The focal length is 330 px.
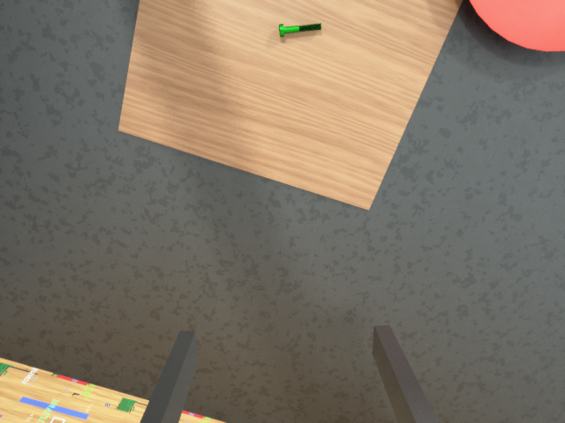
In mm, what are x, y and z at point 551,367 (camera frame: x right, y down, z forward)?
(390, 226, 478)

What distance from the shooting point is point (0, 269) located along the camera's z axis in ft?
1.325

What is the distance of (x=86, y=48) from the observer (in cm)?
32.4

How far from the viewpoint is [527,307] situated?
0.442m

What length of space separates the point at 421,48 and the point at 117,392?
584 mm

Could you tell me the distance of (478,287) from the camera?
1.408ft

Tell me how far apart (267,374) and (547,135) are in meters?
0.461

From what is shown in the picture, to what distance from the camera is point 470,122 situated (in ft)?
1.172

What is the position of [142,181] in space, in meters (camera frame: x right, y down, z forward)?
(-0.158, -0.034, 0.371)

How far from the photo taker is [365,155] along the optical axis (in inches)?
14.33

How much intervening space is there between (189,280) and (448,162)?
13.38 inches

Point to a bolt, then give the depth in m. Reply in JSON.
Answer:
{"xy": [297, 28], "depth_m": 0.313}

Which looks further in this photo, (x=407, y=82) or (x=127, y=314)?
(x=127, y=314)

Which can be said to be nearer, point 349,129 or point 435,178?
point 349,129

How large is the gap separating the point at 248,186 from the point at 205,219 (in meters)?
0.066

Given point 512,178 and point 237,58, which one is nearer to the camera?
point 237,58

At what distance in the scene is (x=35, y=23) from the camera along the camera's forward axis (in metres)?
0.316

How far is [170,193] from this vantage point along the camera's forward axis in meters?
0.376
